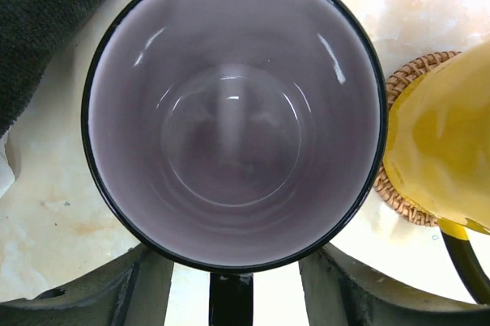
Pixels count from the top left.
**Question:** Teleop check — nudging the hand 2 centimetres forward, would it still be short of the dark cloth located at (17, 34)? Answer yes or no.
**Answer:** Yes

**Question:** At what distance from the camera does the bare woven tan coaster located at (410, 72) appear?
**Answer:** Roughly 17.6 centimetres from the viewpoint.

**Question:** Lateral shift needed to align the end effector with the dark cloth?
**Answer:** Should be 8.0 centimetres left.

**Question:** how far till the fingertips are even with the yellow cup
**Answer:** 1.0 centimetres forward.

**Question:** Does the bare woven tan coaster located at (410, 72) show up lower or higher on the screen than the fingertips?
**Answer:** In the camera image, the bare woven tan coaster located at (410, 72) appears higher than the fingertips.

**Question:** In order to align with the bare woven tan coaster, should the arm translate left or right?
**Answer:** Right, I think.

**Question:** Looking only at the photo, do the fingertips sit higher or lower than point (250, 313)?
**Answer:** The fingertips are higher in the photo.

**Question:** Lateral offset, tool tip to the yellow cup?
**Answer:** Close to 7.9 centimetres right.

